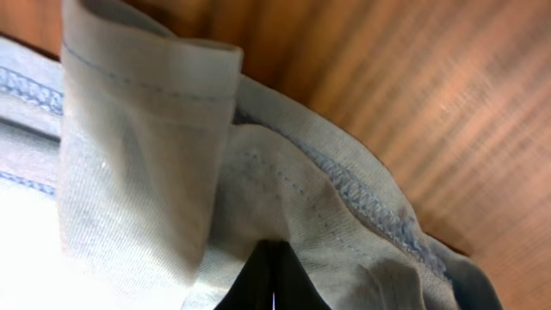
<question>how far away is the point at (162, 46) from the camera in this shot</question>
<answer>6.1 cm</answer>
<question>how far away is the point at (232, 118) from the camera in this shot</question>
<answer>7.3 cm</answer>
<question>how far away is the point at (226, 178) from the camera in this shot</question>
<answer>8.1 cm</answer>
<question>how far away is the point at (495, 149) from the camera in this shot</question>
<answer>7.2 cm</answer>
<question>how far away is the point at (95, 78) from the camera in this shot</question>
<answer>6.4 cm</answer>
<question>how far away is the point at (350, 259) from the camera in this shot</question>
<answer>9.3 cm</answer>
